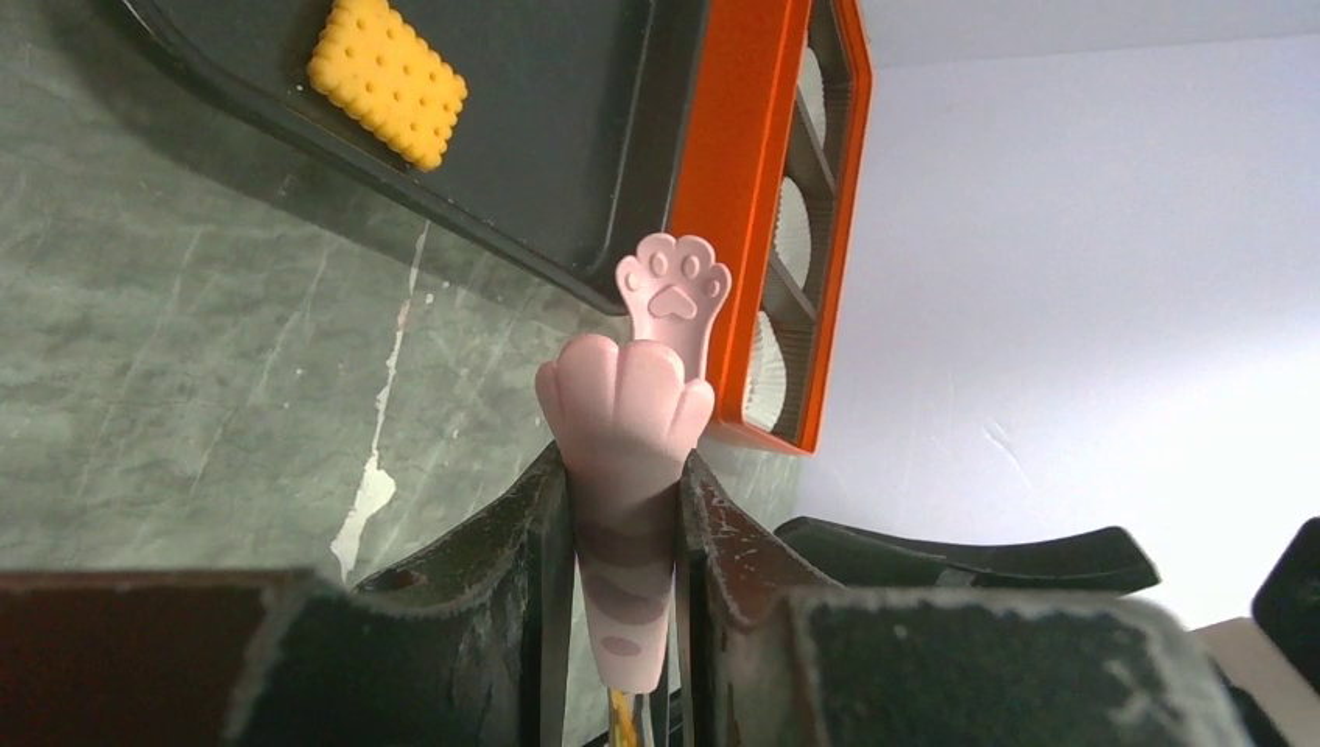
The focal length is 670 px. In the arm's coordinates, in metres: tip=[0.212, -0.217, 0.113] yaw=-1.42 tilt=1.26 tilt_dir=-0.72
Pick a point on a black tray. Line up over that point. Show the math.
Black tray: pixel (551, 179)
Spot straight below the gripper: (311, 406)
Error right in the image ≈ 0.118 m
Error up in the image ≈ 0.068 m
Image right, in the arm's axes = (cos(yaw), sin(yaw)) = (cos(-1.42), sin(-1.42)) = (0.150, -0.989)
Image up, in the arm's axes = (-sin(yaw), cos(yaw)) = (0.989, 0.150)
Move = error right × image right + error up × image up = 0.118 × (0.150, -0.989) + 0.068 × (0.989, 0.150) = (0.085, -0.107) m
Target = tip + move = (0.212, -0.217) + (0.085, -0.107) = (0.297, -0.324) m
Distance to move = √(0.085² + (-0.107)²) = 0.137 m
Already lined up (within 0.02 m)? 0.137 ≥ 0.02, so no
